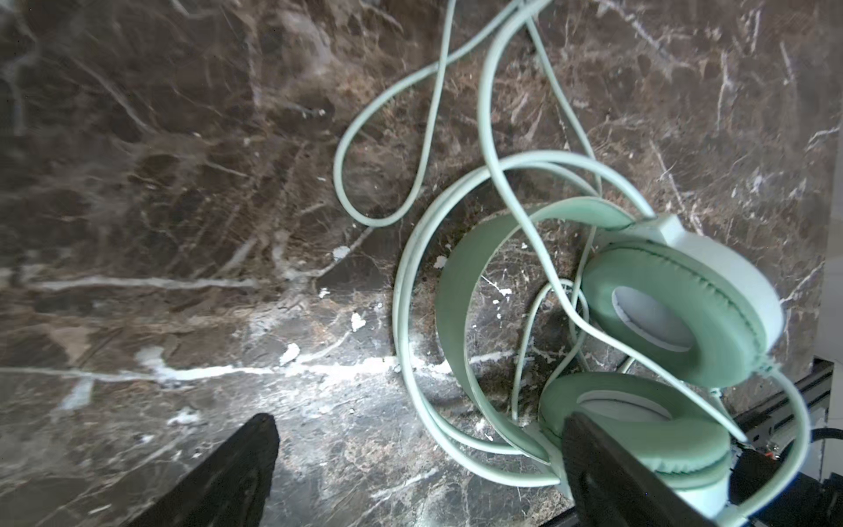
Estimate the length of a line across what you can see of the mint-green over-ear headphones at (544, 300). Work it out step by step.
Real span ≈ 18.1 cm
Endpoints: (412, 403), (656, 214)
Span in the image = √((656 − 412)² + (403 − 214)²) = 309 px
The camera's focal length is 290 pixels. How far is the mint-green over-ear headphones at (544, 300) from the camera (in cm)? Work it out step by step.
Distance = focal length × real span / span in the image = 290 × 18.1 / 309 = 17.0 cm
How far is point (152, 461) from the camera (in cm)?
14.2
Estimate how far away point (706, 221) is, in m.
0.298
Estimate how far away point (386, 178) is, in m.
0.172
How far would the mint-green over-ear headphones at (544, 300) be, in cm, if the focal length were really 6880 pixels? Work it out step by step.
Distance = focal length × real span / span in the image = 6880 × 18.1 / 309 = 403.0 cm
